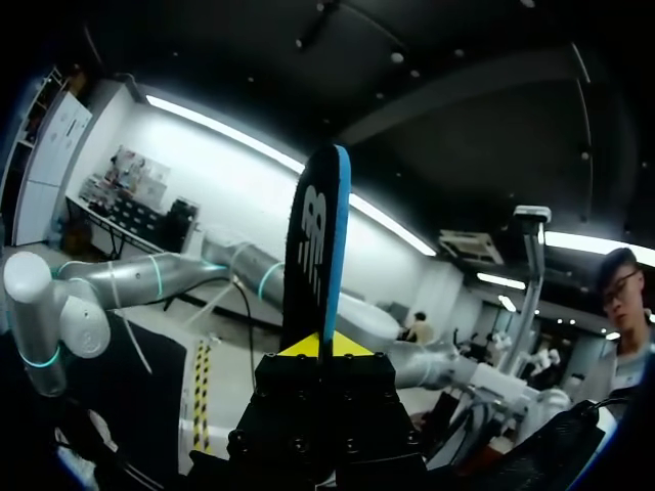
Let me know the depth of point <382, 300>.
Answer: ~413.7 cm
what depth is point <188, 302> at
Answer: ~268.9 cm
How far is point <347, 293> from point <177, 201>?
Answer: ~307.9 cm
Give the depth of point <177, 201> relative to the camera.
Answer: ~223.2 cm
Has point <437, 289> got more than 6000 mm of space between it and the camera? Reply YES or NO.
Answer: NO
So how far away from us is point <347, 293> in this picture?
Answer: ~377.6 cm
